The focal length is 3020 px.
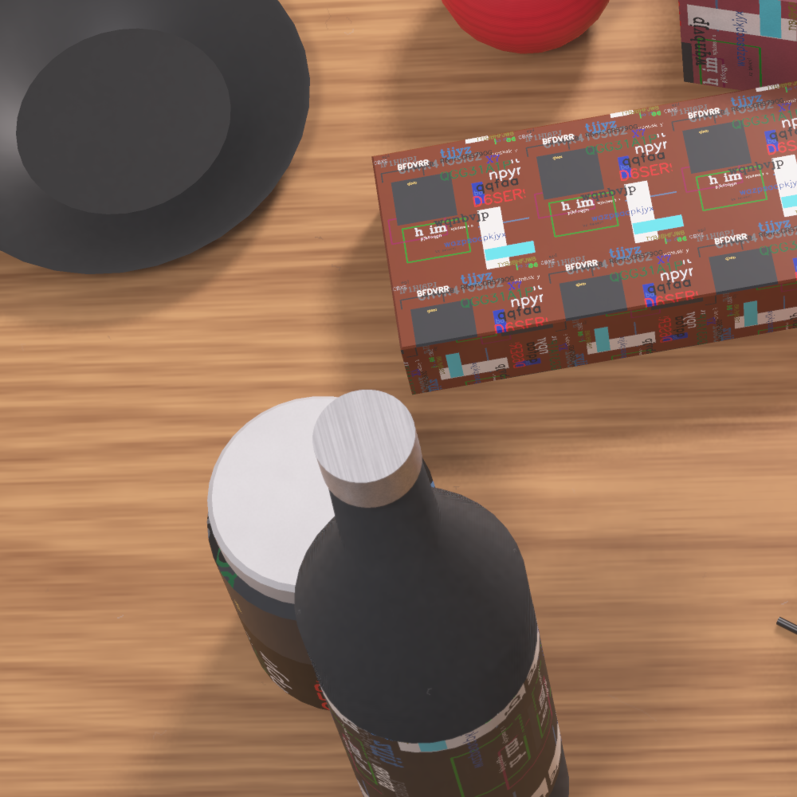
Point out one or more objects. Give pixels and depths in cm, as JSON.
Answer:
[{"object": "plate", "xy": [141, 125], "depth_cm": 128.7}]

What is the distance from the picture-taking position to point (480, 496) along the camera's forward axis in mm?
1192

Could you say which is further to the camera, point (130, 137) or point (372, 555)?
point (130, 137)

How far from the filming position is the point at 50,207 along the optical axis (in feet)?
4.17

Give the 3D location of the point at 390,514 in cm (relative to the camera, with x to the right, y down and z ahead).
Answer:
(-0.2, 3.4, 88.8)

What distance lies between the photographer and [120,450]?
1221 millimetres

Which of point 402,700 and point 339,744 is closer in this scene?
point 402,700

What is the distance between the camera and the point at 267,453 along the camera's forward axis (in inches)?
42.62

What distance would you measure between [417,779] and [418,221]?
0.27 m

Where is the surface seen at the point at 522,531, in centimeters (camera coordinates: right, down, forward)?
(4.9, 5.2, 118.3)

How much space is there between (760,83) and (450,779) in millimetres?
373

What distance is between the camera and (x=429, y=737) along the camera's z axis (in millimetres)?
984

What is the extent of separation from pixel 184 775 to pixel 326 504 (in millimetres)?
147

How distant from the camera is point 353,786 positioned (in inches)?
45.04

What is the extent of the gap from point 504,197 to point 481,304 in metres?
0.05

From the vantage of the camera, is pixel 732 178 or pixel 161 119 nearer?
pixel 732 178

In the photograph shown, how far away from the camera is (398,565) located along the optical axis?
916 mm

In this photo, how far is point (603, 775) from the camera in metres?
1.13
